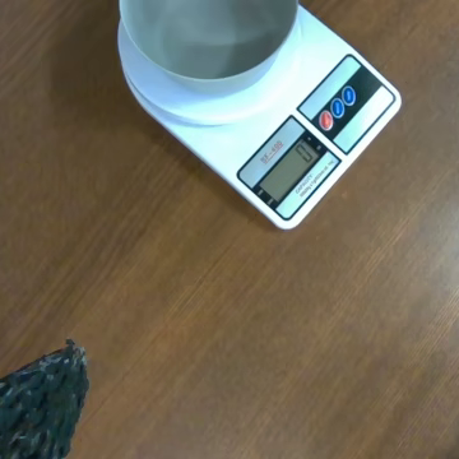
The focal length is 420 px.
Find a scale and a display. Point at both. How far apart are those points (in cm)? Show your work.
Scale: at (278, 134), depth: about 33.0 cm
Display: at (301, 158), depth: about 33.2 cm
Offset in the image plane: about 2.6 cm
Depth offset = 33.2 - 33.0 = 0.2 cm
Total distance = sqrt(offset in the image plane^2 + depth offset^2) = sqrt(2.6^2 + 0.2^2) = 2.6 cm
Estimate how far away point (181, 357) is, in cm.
32.2
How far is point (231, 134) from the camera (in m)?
0.326
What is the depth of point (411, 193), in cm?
35.1
